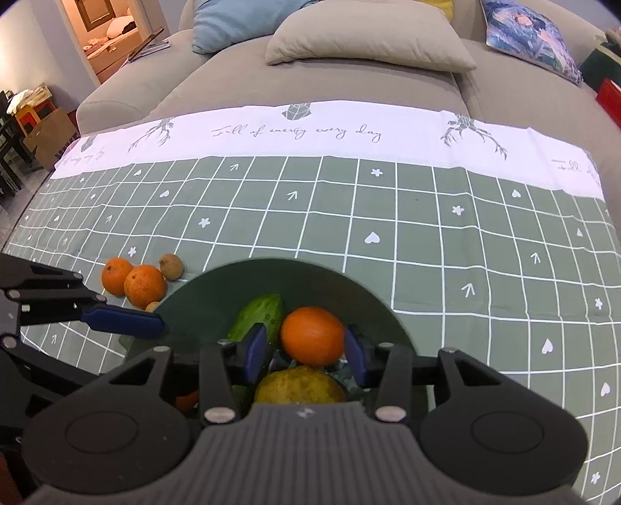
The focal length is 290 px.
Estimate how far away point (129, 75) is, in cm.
61.3
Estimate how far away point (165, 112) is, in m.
0.542
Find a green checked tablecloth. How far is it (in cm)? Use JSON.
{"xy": [465, 253], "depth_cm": 26.3}
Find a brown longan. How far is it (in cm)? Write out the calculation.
Location: (171, 266)
Edge pixels: (172, 253), (172, 281)
Apparent span = 281 − 253 = 28 px
Physical span ≈ 2.9 cm
Depth = focal length × physical span ÷ apparent span = 290 × 2.9 ÷ 28 = 30.0 cm
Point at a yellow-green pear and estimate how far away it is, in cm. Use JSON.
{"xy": [300, 386], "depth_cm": 17.2}
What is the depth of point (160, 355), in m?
0.082
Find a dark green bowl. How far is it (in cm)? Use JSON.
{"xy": [271, 274], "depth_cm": 20.0}
